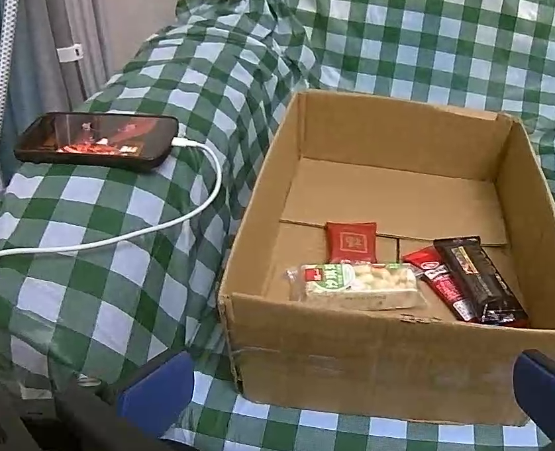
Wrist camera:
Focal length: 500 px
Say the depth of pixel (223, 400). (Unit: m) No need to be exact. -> 0.42 m
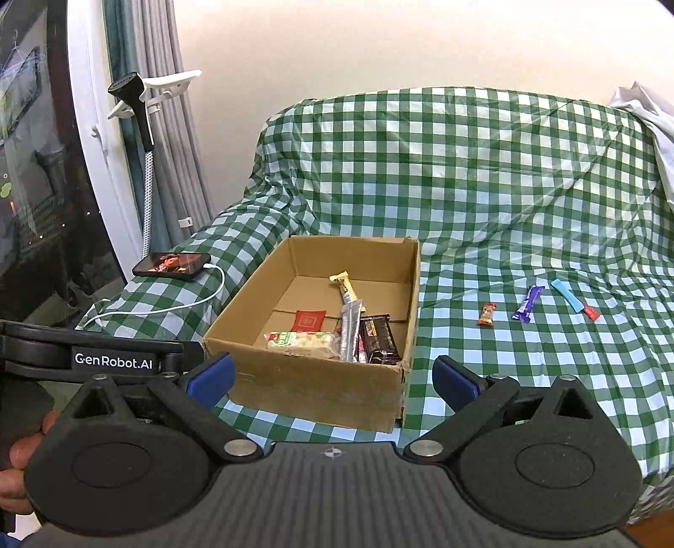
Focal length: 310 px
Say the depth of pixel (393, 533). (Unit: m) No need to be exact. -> 0.04 m
